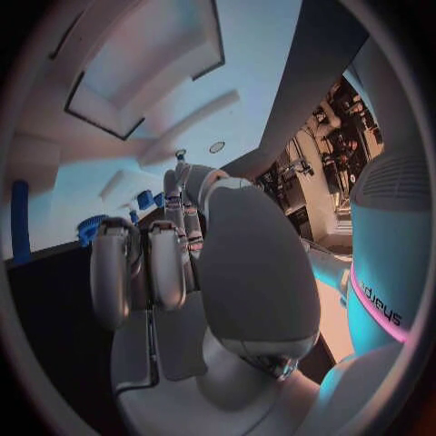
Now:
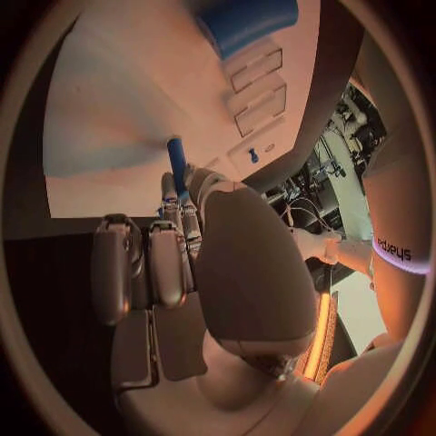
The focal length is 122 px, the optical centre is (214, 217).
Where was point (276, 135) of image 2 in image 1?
[229, 127]
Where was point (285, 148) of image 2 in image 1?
[248, 146]
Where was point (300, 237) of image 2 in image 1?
hidden
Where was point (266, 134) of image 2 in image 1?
[206, 125]
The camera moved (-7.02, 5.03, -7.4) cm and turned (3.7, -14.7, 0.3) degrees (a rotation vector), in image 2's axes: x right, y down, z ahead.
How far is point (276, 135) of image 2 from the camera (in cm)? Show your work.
Match in image 1: (229, 127)
Lens distortion: too large to triangulate
Depth by eye ≈ 19.8 cm
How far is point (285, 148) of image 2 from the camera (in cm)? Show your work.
Match in image 1: (248, 146)
Lens distortion: too large to triangulate
Depth by eye ≈ 26.7 cm
